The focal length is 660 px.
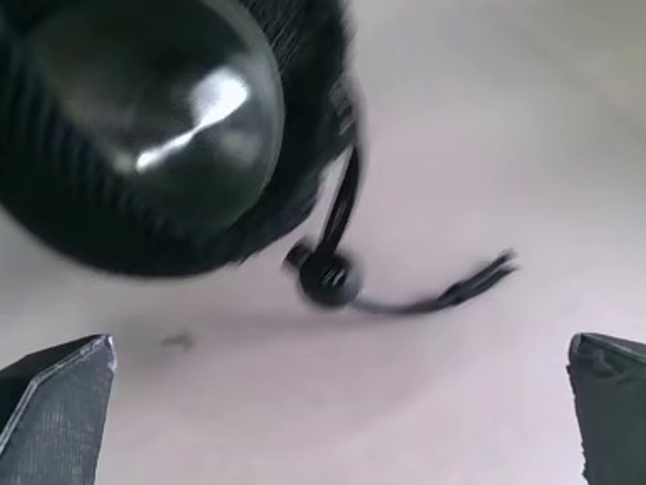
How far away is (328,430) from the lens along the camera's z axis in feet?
0.55

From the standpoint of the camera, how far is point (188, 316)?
0.18 metres

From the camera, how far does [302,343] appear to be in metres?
0.18

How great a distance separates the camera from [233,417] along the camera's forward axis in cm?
16.5

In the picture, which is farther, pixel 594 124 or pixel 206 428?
pixel 594 124

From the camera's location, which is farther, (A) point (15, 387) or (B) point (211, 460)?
(B) point (211, 460)

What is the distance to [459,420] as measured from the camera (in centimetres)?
17.5

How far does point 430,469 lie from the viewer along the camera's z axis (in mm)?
165

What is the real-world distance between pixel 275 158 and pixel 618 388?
0.08 meters

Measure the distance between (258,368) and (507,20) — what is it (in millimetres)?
220

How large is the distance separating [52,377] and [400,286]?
137 mm

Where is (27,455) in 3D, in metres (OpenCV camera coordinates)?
(-0.032, 0.023, 0.067)

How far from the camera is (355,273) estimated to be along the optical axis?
7.90 inches

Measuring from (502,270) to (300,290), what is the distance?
0.07m

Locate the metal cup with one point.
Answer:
(153, 67)

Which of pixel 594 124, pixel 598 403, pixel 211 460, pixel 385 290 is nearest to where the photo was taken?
pixel 598 403

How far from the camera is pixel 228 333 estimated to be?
0.590ft

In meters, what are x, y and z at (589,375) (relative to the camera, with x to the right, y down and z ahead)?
(0.039, 0.019, 0.098)

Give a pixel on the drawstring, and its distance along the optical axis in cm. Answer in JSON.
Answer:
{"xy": [456, 295], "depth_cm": 20.3}
